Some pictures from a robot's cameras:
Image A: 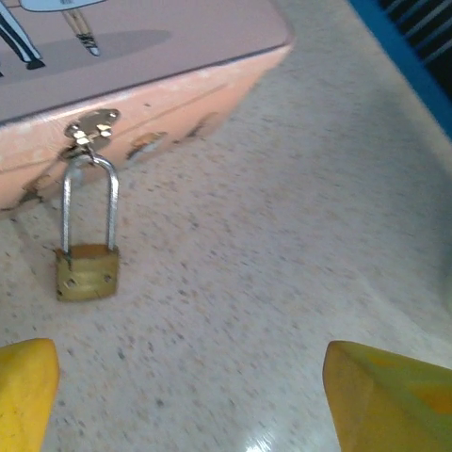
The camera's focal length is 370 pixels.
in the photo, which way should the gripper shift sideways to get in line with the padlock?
left

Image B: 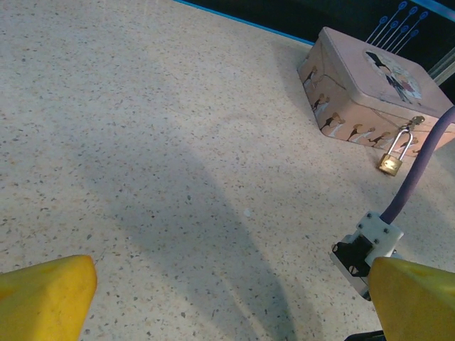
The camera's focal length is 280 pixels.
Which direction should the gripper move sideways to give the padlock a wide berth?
left

